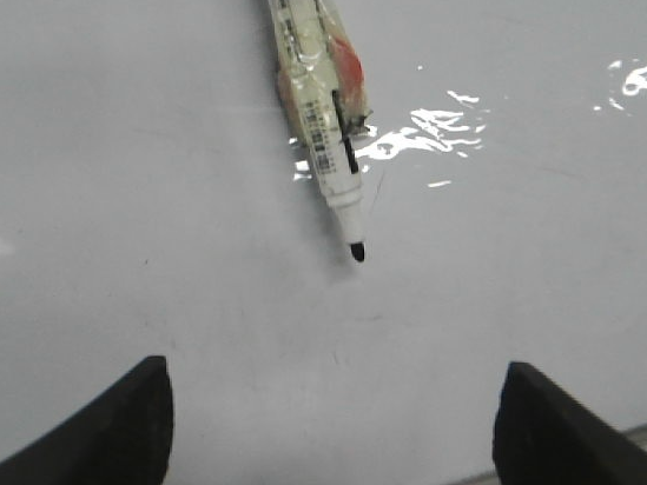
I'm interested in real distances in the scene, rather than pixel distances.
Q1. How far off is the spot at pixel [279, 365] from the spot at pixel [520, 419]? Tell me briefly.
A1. Around 13.7 cm.

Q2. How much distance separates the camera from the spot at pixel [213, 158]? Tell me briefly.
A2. Around 21.1 cm.

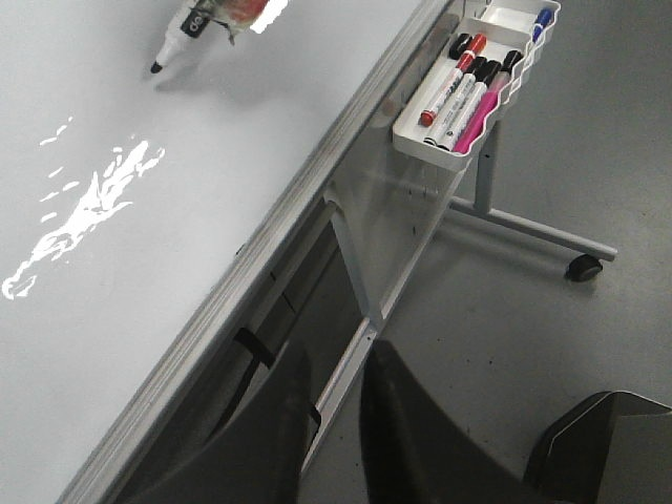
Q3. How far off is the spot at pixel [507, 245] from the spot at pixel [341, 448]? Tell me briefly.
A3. Around 59.3 cm.

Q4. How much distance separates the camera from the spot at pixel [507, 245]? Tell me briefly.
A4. Around 122.7 cm.

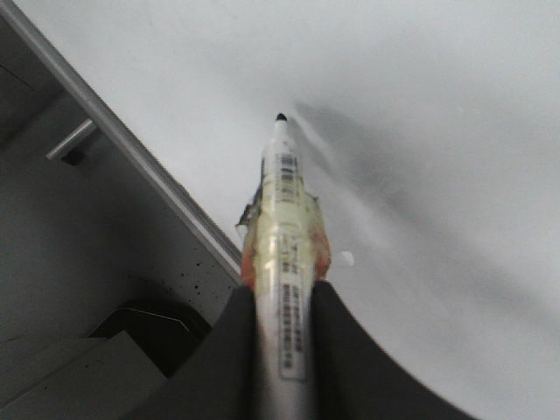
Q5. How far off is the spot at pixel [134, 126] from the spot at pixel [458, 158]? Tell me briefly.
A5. Around 19.7 cm.

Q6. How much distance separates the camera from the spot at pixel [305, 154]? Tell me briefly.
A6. Around 18.3 cm.

